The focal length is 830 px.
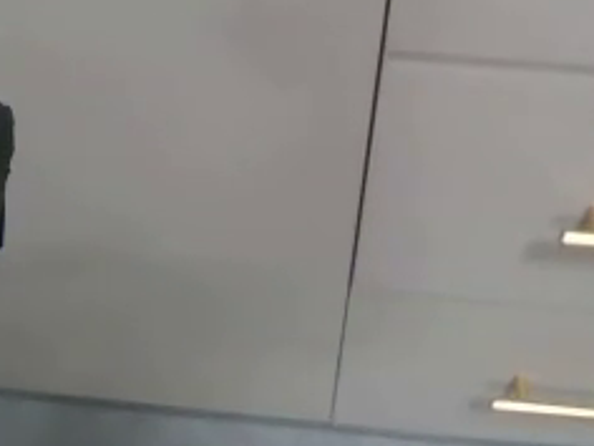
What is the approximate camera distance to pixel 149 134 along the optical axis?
1.810 ft

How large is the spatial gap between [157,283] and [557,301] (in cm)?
32.5

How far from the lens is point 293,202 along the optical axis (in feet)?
1.940

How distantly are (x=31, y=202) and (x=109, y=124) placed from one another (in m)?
0.127

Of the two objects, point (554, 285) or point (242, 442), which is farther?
point (242, 442)

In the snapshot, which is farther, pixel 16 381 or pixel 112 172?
pixel 16 381

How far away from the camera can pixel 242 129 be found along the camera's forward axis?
0.538m

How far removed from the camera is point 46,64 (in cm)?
51.2

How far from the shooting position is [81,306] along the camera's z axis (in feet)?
2.415

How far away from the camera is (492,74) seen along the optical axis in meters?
0.477

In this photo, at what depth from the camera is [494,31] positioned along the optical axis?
454 mm

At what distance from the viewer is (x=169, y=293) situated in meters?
0.711

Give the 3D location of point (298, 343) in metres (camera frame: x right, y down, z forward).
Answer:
(0.000, 0.106, 0.742)

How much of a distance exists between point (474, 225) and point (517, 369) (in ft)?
0.669

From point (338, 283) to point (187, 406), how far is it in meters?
0.289

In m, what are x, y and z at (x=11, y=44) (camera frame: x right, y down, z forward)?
(-0.180, -0.112, 0.501)

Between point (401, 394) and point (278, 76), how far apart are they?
0.406m

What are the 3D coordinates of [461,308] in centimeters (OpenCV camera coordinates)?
(13.1, 6.7, 67.2)

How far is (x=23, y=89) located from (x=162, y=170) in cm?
11.0

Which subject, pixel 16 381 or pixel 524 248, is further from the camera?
pixel 16 381

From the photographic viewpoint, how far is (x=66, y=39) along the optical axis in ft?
1.613
